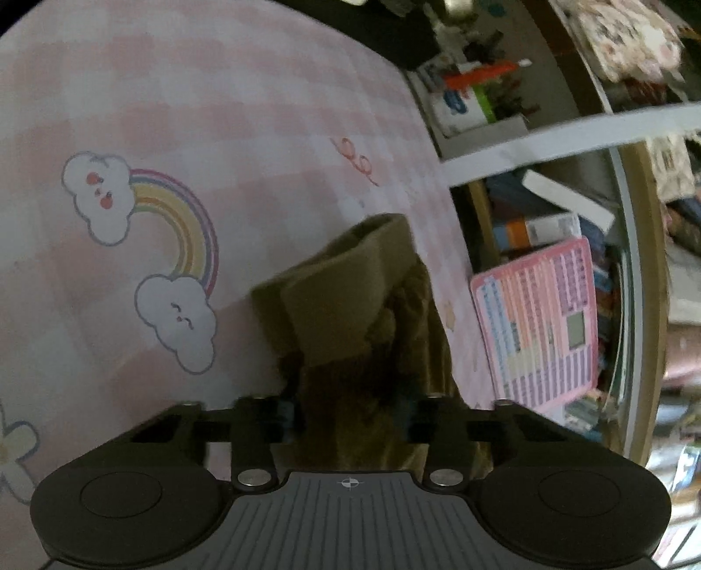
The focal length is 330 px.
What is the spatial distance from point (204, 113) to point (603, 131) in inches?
18.90

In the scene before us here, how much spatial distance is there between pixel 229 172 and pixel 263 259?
0.160 ft

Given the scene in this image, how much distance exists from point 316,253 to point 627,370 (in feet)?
1.946

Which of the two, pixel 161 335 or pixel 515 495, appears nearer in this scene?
pixel 515 495

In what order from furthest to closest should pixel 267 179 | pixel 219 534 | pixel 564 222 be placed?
pixel 564 222 > pixel 267 179 > pixel 219 534

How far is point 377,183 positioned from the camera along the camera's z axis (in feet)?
0.903

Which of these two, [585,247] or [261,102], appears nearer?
[261,102]

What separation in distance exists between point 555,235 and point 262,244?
1.484 ft

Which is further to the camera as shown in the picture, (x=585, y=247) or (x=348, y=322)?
(x=585, y=247)

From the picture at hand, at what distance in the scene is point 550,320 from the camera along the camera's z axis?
46.2 cm

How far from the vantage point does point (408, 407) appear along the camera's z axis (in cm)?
10.3

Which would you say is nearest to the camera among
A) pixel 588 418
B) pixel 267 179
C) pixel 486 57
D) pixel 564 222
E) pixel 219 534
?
pixel 219 534

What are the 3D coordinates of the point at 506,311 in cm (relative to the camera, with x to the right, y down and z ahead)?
(23.6, 1.5, 46.1)

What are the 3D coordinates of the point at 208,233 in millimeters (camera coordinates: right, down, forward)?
(-65, -31, 137)

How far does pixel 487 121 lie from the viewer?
45.1cm

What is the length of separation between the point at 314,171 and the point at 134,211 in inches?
5.01

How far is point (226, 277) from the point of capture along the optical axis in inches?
5.61

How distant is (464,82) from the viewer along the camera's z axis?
0.406 meters

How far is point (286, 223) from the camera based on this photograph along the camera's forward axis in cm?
18.0

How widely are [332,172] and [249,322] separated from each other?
13.0 cm

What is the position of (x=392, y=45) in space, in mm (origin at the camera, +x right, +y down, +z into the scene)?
(56, -352, 347)

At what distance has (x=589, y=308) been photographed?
0.450 meters

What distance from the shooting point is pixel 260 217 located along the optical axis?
0.164 m
